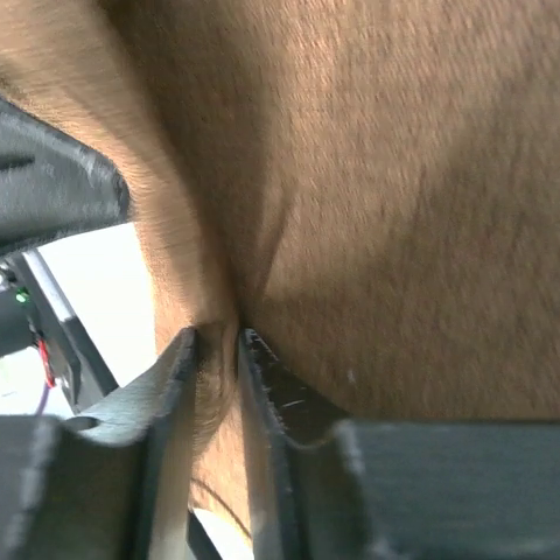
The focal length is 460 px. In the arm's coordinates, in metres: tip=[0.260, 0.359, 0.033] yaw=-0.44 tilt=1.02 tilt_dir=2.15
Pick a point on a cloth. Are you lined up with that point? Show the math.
Cloth: at (357, 174)
Going straight down, the gripper lands at: (213, 330)
Gap right in the image ≈ 0.042 m
Gap up in the image ≈ 0.056 m
Image right, in the arm's axes = (cos(yaw), sin(yaw)) = (cos(-0.44), sin(-0.44)) = (0.905, -0.426)
Image up, in the arm's axes = (-sin(yaw), cos(yaw)) = (0.426, 0.905)
Move = gap right × image right + gap up × image up = 0.042 × (0.905, -0.426) + 0.056 × (0.426, 0.905) = (0.062, 0.033) m
Goal = tip + move = (0.260, 0.359) + (0.062, 0.033) = (0.322, 0.392) m
Distance to move = √(0.062² + 0.033²) = 0.070 m
Lined up (within 0.02 m)? 0.070 ≥ 0.02, so no
